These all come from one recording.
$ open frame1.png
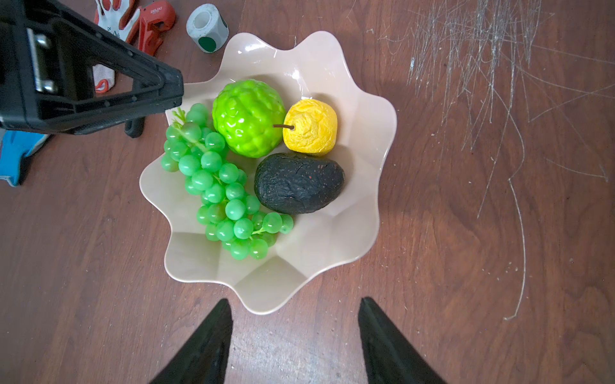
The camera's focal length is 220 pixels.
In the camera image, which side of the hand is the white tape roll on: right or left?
left
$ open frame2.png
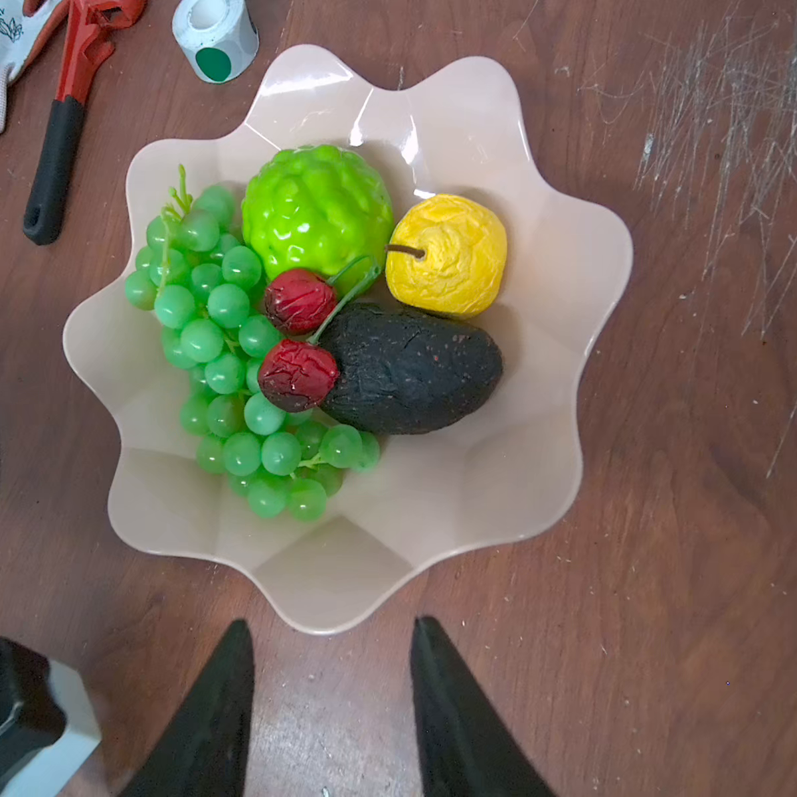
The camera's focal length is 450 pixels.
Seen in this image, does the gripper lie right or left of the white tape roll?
right
